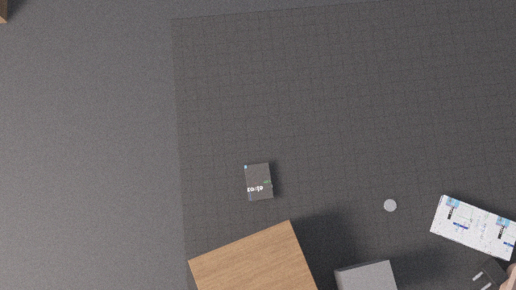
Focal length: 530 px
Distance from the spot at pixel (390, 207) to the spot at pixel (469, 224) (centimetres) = 12
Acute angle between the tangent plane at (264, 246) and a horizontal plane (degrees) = 0
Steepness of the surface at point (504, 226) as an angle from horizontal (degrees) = 0
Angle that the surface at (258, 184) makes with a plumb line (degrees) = 90
